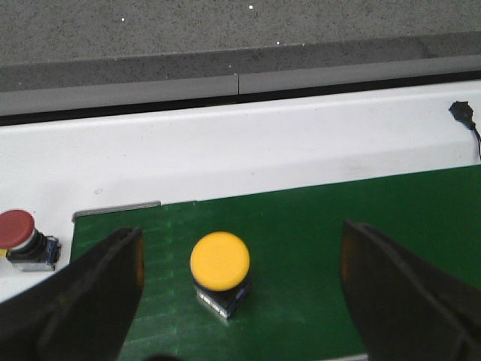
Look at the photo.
Q: What's the actual width across the yellow button at (219, 257) in inches?
A: 1.5 inches
Q: Guess how far the yellow button at (219, 257) is from the lens. (in inches)
A: 9.3 inches
